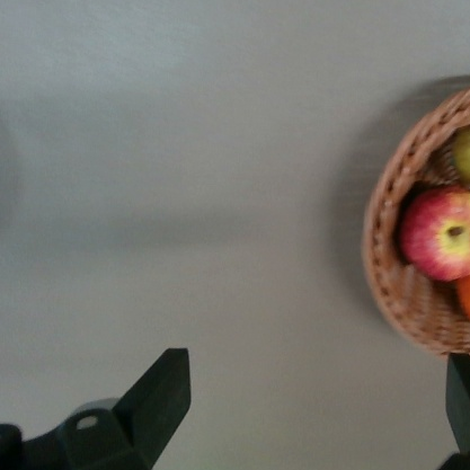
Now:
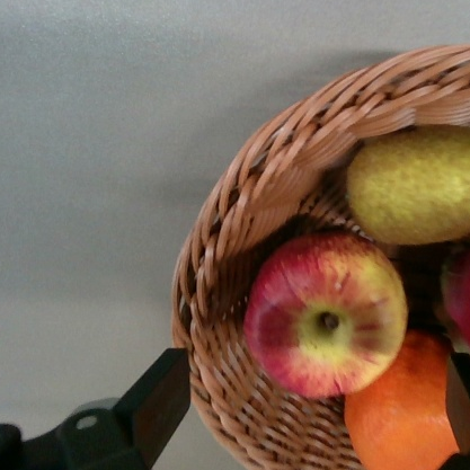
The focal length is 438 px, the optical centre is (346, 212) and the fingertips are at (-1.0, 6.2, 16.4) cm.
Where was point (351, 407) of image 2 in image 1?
[467, 289]
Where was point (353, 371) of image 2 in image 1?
out of view
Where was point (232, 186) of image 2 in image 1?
[400, 163]
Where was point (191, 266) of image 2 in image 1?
[378, 211]
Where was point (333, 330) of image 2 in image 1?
[458, 237]
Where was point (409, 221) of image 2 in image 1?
out of view
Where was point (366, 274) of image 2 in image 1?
out of view
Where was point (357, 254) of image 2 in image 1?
[466, 192]
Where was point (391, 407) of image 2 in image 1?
out of view
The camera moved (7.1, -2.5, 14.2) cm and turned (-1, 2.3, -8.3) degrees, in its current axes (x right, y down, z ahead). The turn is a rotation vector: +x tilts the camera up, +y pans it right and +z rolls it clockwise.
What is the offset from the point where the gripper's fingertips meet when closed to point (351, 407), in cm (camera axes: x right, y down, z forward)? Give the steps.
Match in image 1: (467, 289)
Lens distortion: small
With the camera's turn undone = (467, 289) rotated by (1, -2.3, 8.3) degrees = (436, 296)
Shift in y = 296 − 407 = -111 px
Pixels from centre = 296 − 212 = 84 px
Depth = (focal length × move down − pixels from centre × move ahead) ÷ shift = (438 × (-2.5) − 84 × 14.2) ÷ (-111) = (-1095 − 1192.8) ÷ (-111) = -2287.8 ÷ (-111) = 20.6 cm
Right of the camera = (x − centre x) × depth ÷ focal length = (351 − 346) × 20.6 ÷ 438 = 0.2 cm
Down from the camera = (y − centre y) × depth ÷ focal length = (407 − 212) × 20.6 ÷ 438 = 9.2 cm
From the fingertips = (right, down, depth) − fingertips = (0.2, 9.2, 20.6) − (-1.0, 6.2, 16.4) = (1.2, 3.0, 4.2) cm
Would closing now pinch that exact spot? no
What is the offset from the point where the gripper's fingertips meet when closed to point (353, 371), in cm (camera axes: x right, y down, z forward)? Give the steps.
Match in image 1: out of view, so can't triangulate
Estimated depth ≈ 17.8 cm
Right of the camera = (x − centre x) × depth ÷ focal length = (353 − 346) × 17.8 ÷ 438 = 0.3 cm
Down from the camera = (y − centre y) × depth ÷ focal length = (371 − 212) × 17.8 ÷ 438 = 6.5 cm
From the fingertips = (right, down, depth) − fingertips = (0.3, 6.5, 17.8) − (-1.0, 6.2, 16.4) = (1.3, 0.3, 1.4) cm
Would closing now pinch that exact spot? maybe
